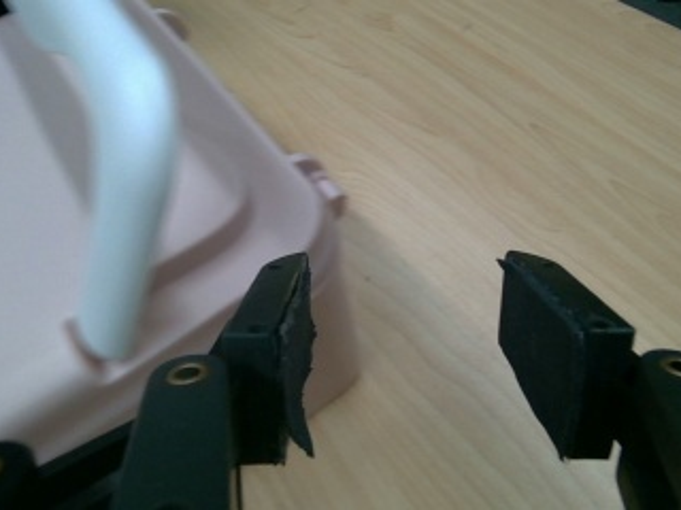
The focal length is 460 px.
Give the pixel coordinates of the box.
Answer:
[15,232]

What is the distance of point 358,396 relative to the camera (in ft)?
0.860

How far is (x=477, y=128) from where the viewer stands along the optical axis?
0.356 metres

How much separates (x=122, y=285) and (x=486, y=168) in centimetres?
27.6

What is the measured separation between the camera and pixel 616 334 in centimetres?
6.8

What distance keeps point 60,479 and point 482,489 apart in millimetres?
216

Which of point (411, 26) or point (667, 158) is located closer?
point (667, 158)

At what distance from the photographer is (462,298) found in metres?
0.284

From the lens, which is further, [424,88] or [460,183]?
[424,88]

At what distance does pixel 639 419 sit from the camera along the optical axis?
66mm

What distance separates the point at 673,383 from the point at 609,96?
0.369 m

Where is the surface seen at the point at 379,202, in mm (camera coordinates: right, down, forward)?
(29, -37, 331)

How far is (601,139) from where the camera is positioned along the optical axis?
33.4cm

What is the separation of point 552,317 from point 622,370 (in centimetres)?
1.3

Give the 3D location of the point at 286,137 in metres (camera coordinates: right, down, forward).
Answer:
(-0.043, -0.096, 0.380)

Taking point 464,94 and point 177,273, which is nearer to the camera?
point 177,273

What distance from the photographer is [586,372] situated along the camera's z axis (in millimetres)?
70

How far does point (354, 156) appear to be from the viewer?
0.358 meters
